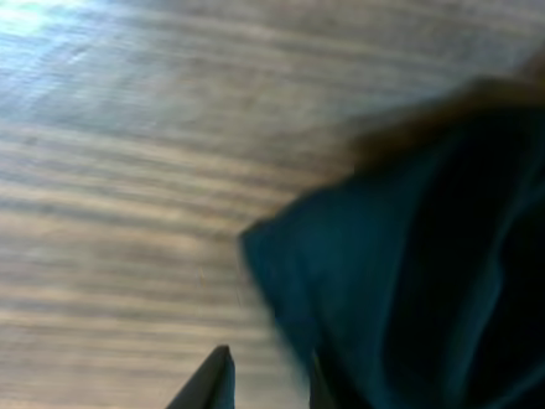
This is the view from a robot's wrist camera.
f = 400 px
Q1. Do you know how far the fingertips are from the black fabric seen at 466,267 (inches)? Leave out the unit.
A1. 2.4

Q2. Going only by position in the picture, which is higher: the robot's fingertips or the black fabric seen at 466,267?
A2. the black fabric seen at 466,267

